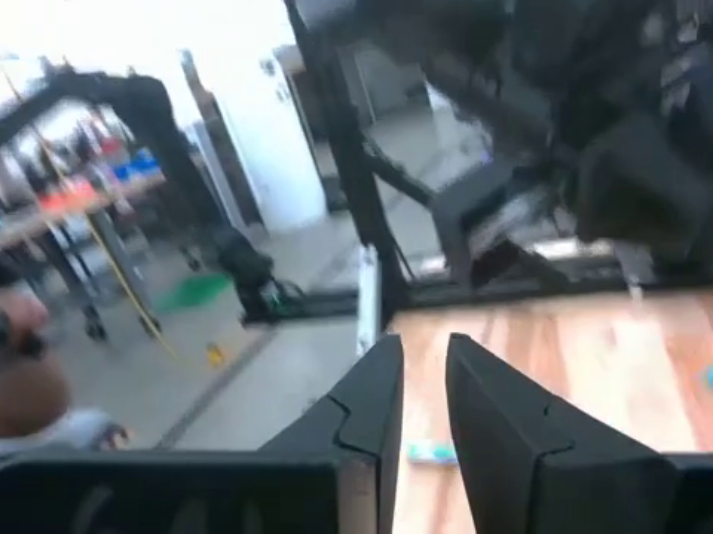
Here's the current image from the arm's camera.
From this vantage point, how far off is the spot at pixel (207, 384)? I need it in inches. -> Approximately 99.0 inches.
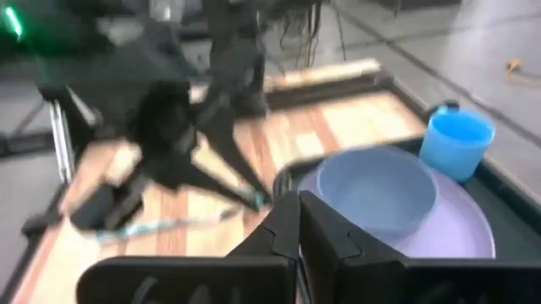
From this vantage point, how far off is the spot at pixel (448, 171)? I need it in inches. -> Approximately 16.6 inches.
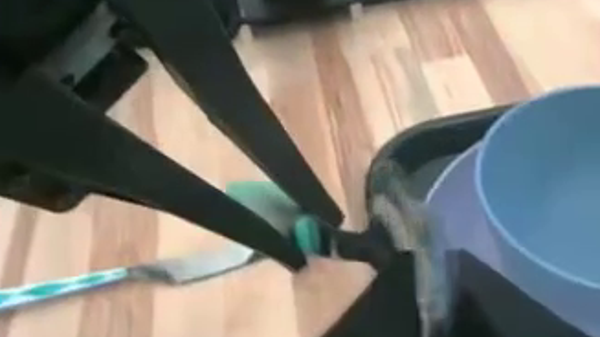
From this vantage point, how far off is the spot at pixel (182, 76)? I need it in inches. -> Approximately 5.9 inches.
